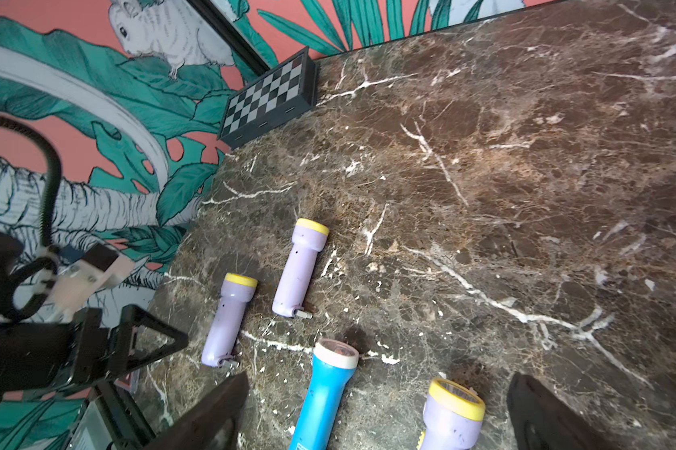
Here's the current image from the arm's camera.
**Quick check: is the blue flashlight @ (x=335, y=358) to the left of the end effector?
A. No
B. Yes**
B

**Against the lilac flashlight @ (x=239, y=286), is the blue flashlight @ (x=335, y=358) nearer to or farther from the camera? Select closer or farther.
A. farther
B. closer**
B

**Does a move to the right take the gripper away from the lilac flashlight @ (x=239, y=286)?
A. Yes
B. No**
A

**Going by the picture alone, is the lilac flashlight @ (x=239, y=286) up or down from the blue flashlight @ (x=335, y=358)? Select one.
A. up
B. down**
A

